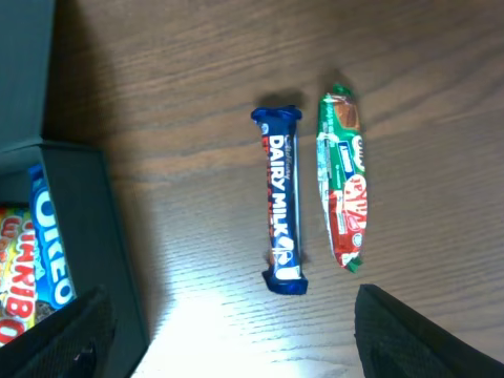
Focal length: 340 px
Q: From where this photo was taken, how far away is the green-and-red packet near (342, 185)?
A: 24.6cm
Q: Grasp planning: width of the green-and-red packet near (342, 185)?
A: 3.3cm
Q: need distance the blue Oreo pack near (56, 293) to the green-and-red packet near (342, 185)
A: 21.8cm
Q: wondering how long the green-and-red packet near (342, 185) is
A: 13.4cm
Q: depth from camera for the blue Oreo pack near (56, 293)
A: 23.9cm
